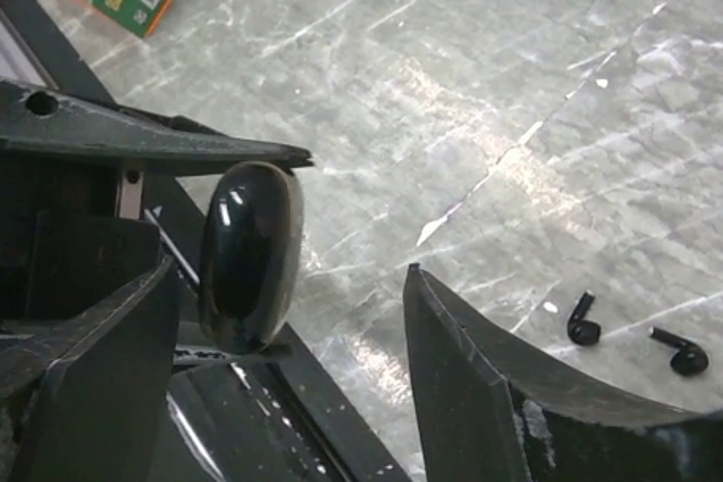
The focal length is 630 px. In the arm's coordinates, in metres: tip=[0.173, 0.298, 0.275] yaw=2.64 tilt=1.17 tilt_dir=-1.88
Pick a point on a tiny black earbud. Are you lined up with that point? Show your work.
Tiny black earbud: pixel (688, 360)
Going straight down, the gripper lands at: (482, 336)
Gap right in the image ≈ 0.108 m
Gap up in the image ≈ -0.015 m
Image right, in the arm's axes = (cos(yaw), sin(yaw)) = (cos(2.64), sin(2.64)) = (-0.877, 0.481)
Image up, in the arm's axes = (-sin(yaw), cos(yaw)) = (-0.481, -0.877)
Move = gap right × image right + gap up × image up = 0.108 × (-0.877, 0.481) + (-0.015) × (-0.481, -0.877) = (-0.088, 0.065) m
Target = tip + move = (0.173, 0.298) + (-0.088, 0.065) = (0.085, 0.363) m
Length of the move = √((-0.088)² + 0.065²) = 0.109 m
Lined up (within 0.02 m)? 0.109 ≥ 0.02, so no
